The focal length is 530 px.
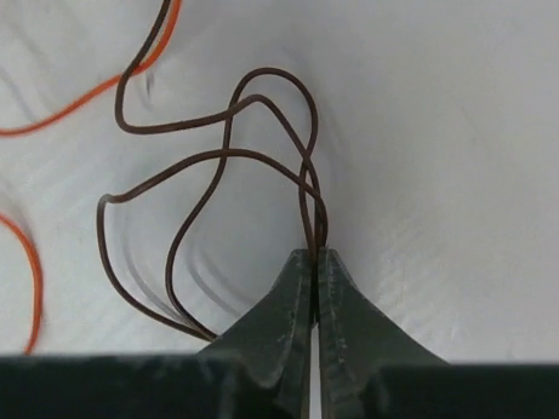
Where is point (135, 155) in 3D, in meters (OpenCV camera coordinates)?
(-0.041, -0.015, 0.152)

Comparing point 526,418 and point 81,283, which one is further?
point 81,283

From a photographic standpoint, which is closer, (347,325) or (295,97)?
(347,325)

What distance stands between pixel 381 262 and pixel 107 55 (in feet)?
0.322

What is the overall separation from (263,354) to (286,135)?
0.085m

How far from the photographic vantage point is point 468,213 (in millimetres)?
154

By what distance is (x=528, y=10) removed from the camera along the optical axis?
0.144m

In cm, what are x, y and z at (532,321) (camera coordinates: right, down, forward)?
(8.0, 3.5, 15.9)

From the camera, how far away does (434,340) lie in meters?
0.160

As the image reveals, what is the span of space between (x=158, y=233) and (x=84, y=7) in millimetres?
65

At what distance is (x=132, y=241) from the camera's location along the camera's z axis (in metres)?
0.156

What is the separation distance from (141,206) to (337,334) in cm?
8.7

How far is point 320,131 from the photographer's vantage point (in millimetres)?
150

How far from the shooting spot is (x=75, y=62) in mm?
148

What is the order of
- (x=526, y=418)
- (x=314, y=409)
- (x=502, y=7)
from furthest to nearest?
(x=502, y=7) → (x=314, y=409) → (x=526, y=418)

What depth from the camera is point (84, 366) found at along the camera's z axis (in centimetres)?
3.4

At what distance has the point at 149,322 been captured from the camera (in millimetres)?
160

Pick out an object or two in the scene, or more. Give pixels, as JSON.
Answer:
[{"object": "brown wire", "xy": [272, 70]}]
